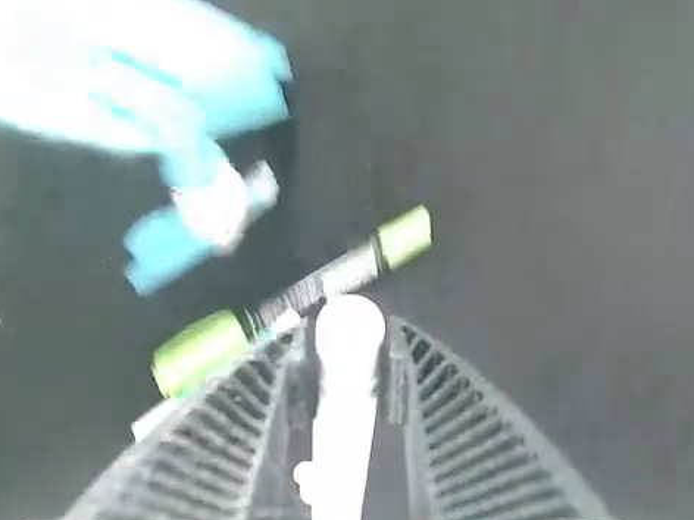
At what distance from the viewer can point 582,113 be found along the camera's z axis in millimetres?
342

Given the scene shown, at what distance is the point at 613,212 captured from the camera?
0.337m

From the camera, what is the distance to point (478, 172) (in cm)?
32.9

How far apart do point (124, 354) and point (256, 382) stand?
0.199 m

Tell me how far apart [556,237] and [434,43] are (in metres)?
0.116

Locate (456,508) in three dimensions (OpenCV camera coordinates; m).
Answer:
(0.014, 0.032, 0.086)

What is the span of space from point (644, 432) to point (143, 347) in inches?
9.46

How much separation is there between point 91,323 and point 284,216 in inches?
3.72

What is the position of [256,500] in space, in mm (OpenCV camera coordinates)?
(-12, 32, 92)

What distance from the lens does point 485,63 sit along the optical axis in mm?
337

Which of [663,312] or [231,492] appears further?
[663,312]

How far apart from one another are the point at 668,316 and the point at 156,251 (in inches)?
9.81

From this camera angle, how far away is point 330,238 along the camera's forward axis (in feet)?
1.029

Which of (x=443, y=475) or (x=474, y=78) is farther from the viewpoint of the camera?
(x=474, y=78)

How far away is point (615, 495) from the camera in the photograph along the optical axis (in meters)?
0.317

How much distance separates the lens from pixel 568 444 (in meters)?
0.317

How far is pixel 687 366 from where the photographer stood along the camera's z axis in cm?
33.0

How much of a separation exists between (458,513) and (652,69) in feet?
1.098

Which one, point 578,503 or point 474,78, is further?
point 474,78

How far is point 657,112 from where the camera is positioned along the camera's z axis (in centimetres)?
34.8

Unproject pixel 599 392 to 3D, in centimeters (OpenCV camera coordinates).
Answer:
(12.4, 6.5, 32.3)
